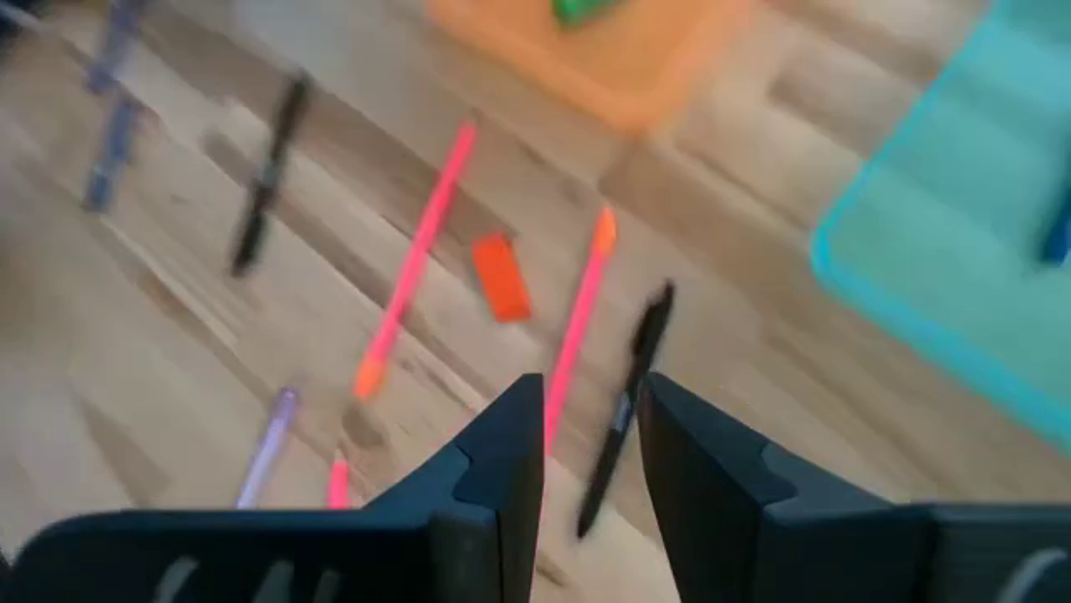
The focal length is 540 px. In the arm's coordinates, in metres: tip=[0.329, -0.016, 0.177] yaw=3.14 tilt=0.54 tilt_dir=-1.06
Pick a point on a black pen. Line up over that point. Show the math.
Black pen: pixel (656, 317)
Where the gripper would land: (666, 372)
Error right in the image: about -0.004 m
Error up in the image: about 0.029 m
Image right, in the arm's axes = (cos(yaw), sin(yaw)) = (cos(3.14), sin(3.14)) = (-1.000, 0.002)
Image up, in the arm's axes = (-sin(yaw), cos(yaw)) = (-0.002, -1.000)
Move = error right * image right + error up * image up = -0.004 * (-1.000, 0.002) + 0.029 * (-0.002, -1.000) = (0.004, -0.029) m
Target = tip + move = (0.329, -0.016) + (0.004, -0.029) = (0.333, -0.045) m
Distance to move = sqrt(0.004^2 + (-0.029)^2) = 0.029 m
Lined up to begin with (within 0.02 m)? 0.029 >= 0.02, so no
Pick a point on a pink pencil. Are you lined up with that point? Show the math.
Pink pencil: pixel (374, 362)
Where the gripper would land: (666, 372)
Error right in the image: about -0.172 m
Error up in the image: about 0.005 m
Image right, in the arm's axes = (cos(yaw), sin(yaw)) = (cos(3.14), sin(3.14)) = (-1.000, 0.002)
Image up, in the arm's axes = (-sin(yaw), cos(yaw)) = (-0.002, -1.000)
Move = error right * image right + error up * image up = -0.172 * (-1.000, 0.002) + 0.005 * (-0.002, -1.000) = (0.172, -0.005) m
Target = tip + move = (0.329, -0.016) + (0.172, -0.005) = (0.501, -0.021) m
Distance to move = sqrt(0.172^2 + (-0.005)^2) = 0.172 m
Lined up (within 0.02 m)? 0.172 >= 0.02, so no
